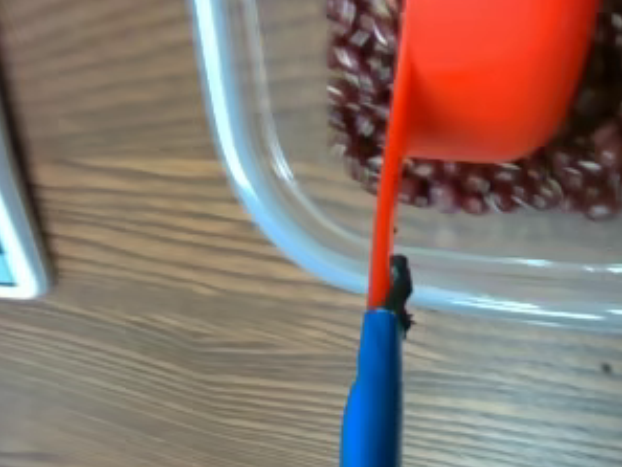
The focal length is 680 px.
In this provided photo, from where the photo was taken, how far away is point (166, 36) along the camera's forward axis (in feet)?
0.852

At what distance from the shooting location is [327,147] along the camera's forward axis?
0.231 metres

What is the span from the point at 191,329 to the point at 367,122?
154mm

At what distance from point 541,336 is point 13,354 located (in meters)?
0.289

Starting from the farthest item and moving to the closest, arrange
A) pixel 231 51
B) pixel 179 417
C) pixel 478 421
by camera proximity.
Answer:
1. pixel 179 417
2. pixel 478 421
3. pixel 231 51

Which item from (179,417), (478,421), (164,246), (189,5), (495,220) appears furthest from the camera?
(179,417)

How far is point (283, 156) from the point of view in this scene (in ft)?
0.795

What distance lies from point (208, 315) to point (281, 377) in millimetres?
41

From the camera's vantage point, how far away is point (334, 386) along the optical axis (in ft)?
0.841

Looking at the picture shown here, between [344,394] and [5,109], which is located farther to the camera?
[5,109]

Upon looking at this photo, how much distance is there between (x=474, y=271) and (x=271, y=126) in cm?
8.7

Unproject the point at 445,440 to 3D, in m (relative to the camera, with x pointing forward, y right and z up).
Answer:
(0.233, 0.048, -0.073)

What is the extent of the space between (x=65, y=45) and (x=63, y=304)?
0.398 feet

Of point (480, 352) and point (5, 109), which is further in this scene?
point (5, 109)

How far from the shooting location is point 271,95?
23.9 centimetres

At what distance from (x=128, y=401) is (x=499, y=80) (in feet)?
0.868

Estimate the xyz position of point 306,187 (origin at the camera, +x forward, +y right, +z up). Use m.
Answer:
(0.240, -0.001, 0.016)

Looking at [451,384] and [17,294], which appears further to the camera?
[17,294]

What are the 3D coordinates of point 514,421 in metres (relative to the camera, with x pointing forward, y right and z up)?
(0.215, 0.067, -0.062)

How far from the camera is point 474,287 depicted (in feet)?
0.696

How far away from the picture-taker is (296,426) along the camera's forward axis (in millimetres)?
272

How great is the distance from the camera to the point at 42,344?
358mm

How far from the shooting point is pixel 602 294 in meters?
0.189
